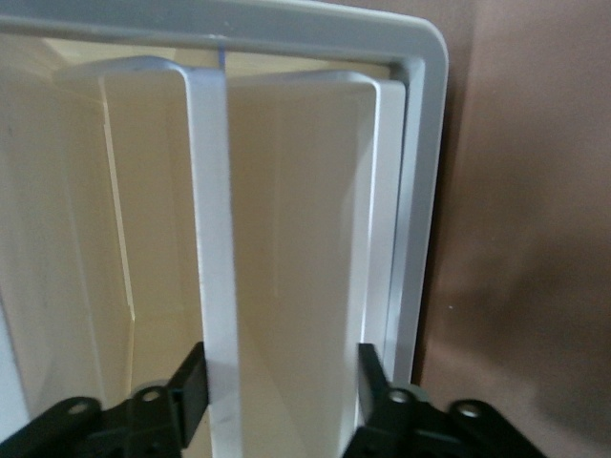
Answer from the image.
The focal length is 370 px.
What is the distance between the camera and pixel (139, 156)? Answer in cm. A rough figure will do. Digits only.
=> 41
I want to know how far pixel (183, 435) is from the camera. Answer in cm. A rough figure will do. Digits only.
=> 12
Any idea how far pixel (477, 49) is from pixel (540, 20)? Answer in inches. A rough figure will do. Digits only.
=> 1
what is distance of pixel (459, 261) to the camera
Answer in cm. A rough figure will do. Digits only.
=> 15
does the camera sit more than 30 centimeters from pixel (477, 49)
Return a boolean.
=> false
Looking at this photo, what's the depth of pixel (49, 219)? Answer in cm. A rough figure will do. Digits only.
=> 15
